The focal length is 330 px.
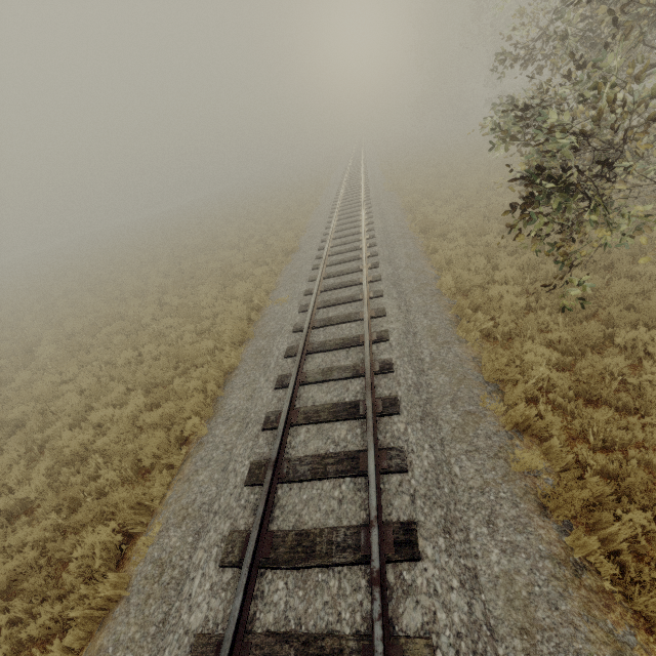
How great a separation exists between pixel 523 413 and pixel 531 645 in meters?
2.78

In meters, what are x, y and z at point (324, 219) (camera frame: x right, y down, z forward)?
(-0.21, -6.21, 18.83)

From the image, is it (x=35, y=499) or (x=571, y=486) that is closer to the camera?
(x=571, y=486)

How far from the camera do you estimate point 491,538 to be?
3807mm

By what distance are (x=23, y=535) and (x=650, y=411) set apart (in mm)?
10626

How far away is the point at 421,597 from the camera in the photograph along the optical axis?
3400 mm

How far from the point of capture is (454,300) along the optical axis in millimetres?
8867

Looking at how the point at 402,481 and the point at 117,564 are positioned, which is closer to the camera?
the point at 402,481

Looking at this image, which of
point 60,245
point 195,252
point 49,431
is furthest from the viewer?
point 60,245

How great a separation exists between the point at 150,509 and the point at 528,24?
1345cm

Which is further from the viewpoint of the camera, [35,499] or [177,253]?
[177,253]

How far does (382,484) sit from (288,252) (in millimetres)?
14452

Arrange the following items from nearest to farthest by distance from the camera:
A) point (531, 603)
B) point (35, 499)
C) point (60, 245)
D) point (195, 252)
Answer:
point (531, 603) → point (35, 499) → point (195, 252) → point (60, 245)

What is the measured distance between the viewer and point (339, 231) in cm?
1580

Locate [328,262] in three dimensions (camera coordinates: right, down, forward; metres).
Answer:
(0.02, -2.45, 12.37)

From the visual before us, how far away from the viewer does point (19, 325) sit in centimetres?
1702

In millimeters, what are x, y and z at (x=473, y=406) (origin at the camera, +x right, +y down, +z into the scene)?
(2403, 1299, 5434)

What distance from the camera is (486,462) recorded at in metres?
4.57

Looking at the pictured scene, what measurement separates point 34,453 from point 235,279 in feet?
30.3

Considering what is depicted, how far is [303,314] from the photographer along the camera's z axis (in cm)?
948

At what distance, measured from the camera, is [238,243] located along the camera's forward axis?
20.2m

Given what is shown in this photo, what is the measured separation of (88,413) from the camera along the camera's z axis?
8.74 meters
